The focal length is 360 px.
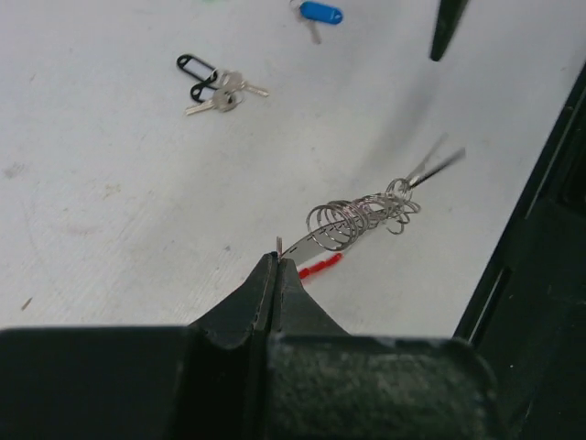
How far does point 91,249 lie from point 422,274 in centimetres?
31.5

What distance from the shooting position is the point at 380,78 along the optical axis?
39.2cm

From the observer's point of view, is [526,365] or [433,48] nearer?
[433,48]

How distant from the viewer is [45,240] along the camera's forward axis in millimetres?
333

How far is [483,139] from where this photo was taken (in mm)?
382

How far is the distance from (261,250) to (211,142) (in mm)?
122

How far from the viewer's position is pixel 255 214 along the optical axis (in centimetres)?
35.0

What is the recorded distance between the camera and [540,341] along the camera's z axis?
33.7 cm

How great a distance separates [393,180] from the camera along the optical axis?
14.41 inches

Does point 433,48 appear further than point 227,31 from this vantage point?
No

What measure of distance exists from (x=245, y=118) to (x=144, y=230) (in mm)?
151

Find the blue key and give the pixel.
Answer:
[318, 13]

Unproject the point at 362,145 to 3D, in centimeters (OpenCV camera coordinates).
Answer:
(7.3, -8.1, 37.2)

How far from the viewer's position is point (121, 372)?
0.031m

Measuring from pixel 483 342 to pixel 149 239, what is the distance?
329mm

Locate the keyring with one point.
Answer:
(352, 220)

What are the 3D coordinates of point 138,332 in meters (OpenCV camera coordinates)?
(-0.014, 0.010, 0.034)

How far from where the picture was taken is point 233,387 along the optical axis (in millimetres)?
52

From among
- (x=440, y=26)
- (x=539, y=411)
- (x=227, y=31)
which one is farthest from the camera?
(x=227, y=31)
